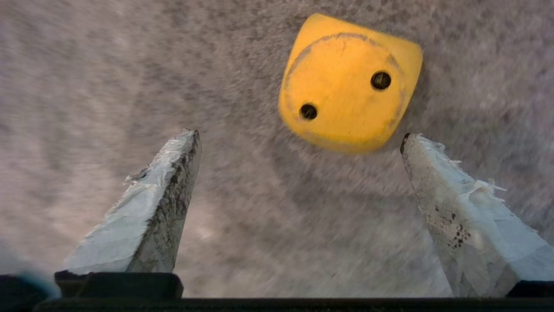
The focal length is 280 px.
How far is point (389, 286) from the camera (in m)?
0.20
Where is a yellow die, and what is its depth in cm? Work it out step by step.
Position in the image: (352, 68)
Endpoints: (285, 69), (407, 106)
Size in the image = √((407 − 285)² + (106 − 69)²) = 127 px
Physical size ≈ 5.1 cm
Depth = focal length × physical size / size in the image = 280 × 5.1 / 127 = 11.2 cm
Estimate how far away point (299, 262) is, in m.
0.21
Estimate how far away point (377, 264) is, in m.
0.20
